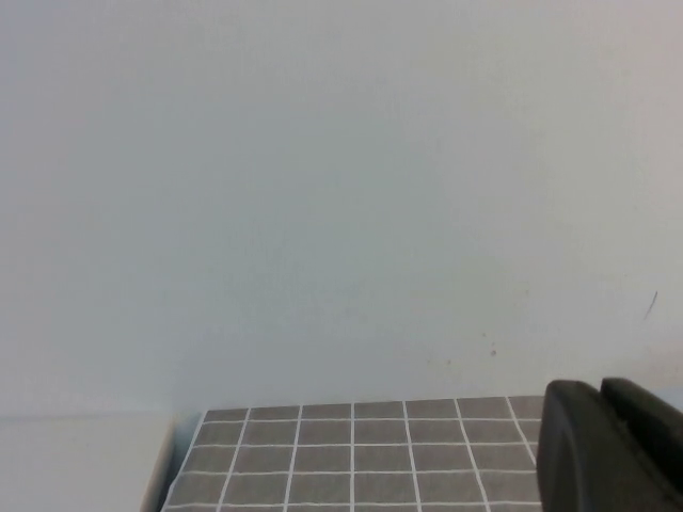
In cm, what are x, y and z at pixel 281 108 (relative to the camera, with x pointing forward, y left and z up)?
(51.2, 4.5, 12.4)

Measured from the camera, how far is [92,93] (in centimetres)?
50.6

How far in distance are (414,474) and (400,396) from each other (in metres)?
0.114

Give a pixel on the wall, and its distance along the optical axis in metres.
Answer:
[320,192], 0.538 metres

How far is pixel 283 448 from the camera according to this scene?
54.7cm

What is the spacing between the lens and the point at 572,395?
102mm

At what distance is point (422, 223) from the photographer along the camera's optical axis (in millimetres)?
550

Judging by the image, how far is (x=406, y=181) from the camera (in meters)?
0.536

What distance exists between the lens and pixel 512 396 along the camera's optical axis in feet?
2.019

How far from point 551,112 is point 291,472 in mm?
354

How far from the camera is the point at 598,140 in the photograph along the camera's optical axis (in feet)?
1.728

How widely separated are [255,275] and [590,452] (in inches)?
19.40

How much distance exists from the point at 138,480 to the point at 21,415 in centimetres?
16.8

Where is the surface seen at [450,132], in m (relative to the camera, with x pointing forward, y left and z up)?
(0.522, -0.092, 0.107)

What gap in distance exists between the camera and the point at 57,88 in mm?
504
